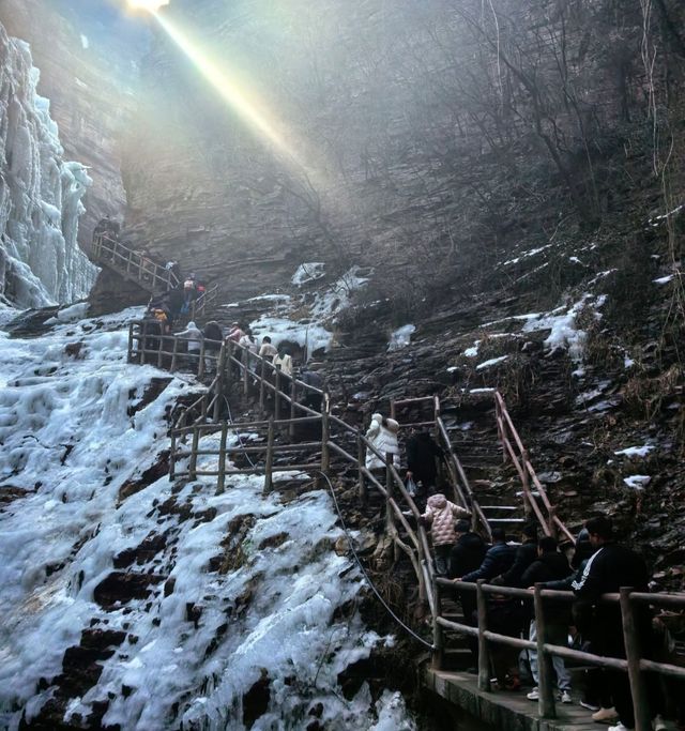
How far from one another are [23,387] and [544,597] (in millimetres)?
16063

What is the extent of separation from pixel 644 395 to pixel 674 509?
7.21 ft

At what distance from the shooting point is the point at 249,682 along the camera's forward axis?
21.6ft

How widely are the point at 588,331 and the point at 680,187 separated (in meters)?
3.06

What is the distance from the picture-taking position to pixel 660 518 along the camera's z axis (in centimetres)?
701

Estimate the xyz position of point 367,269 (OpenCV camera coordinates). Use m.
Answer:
(0.81, -3.10, 20.31)

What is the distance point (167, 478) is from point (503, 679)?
772 cm

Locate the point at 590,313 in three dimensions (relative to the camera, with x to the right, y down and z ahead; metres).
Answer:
(4.33, -0.92, 11.03)

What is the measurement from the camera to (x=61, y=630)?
873 centimetres

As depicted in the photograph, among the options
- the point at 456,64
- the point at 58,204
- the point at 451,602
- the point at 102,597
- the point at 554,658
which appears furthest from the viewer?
the point at 58,204

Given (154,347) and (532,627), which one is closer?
(532,627)

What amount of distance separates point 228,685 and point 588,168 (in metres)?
14.4

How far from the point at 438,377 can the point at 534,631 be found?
742 cm

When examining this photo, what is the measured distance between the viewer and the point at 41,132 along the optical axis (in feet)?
151

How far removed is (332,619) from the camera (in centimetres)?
680

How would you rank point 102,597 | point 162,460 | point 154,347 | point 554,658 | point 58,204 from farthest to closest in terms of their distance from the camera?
point 58,204, point 154,347, point 162,460, point 102,597, point 554,658

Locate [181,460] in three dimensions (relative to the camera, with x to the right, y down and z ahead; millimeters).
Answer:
(-3017, 1784, 11820)

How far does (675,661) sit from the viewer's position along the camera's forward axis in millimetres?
4766

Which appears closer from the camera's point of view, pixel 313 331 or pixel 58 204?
pixel 313 331

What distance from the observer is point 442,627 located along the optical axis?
18.7ft

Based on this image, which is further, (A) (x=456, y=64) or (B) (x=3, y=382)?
(A) (x=456, y=64)

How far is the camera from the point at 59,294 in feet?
147

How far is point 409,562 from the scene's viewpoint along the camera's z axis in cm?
713
